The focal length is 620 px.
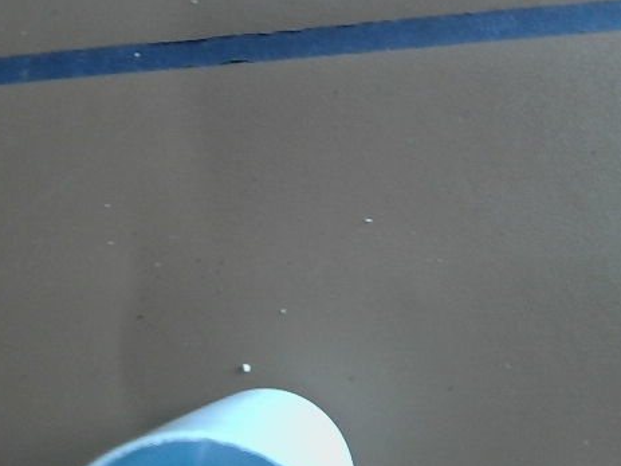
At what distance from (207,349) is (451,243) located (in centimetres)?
9.1

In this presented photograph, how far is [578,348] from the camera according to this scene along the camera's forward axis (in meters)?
0.205

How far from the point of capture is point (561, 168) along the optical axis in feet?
0.673

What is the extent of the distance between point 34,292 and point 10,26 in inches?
3.76

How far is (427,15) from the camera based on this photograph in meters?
0.209

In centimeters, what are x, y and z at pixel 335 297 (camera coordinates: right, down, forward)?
(0.9, 2.2, 21.2)

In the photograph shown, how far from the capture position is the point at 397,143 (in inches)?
8.26

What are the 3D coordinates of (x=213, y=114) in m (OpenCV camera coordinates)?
(-0.034, -0.041, 0.215)

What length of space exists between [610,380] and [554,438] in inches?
1.04

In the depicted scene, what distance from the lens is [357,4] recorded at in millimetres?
211

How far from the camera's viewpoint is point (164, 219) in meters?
0.217

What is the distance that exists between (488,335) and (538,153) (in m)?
0.062

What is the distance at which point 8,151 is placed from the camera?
8.71 inches

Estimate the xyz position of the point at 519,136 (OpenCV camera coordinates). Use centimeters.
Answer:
(7.0, -3.2, 20.6)

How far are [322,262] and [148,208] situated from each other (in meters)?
0.064

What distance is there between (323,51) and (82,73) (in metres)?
0.086

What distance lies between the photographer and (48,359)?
220mm

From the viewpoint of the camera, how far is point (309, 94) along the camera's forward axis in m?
0.212
